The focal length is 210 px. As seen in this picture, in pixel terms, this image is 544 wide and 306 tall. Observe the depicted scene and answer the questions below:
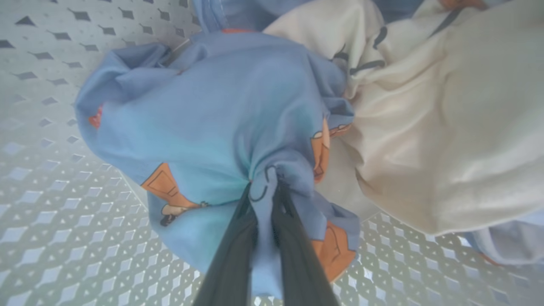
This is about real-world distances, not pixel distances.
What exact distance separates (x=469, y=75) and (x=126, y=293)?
195 millimetres

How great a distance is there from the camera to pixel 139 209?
14.7 centimetres

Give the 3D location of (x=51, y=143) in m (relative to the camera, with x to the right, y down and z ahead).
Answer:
(-0.116, -0.011, 0.103)

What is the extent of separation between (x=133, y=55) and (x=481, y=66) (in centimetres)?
15.0

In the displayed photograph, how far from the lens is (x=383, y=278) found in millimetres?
135

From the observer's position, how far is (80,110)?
0.332 feet

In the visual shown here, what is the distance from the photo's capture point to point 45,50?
81mm

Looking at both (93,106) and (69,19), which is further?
(93,106)

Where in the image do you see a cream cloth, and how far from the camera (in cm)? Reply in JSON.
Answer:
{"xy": [425, 127], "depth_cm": 9.3}

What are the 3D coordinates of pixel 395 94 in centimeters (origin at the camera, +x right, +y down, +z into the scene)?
(5.9, -3.3, 9.9)

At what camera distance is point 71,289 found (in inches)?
3.77

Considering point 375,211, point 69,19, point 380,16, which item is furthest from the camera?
point 375,211

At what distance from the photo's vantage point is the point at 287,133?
96mm

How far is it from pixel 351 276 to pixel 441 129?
11.4 centimetres

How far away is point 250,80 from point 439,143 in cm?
8.8

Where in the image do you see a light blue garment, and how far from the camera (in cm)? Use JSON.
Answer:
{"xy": [213, 110], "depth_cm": 9.0}

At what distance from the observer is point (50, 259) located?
0.306 feet

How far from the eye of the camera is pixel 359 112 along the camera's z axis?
4.50 inches

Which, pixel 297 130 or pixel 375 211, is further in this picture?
pixel 375 211
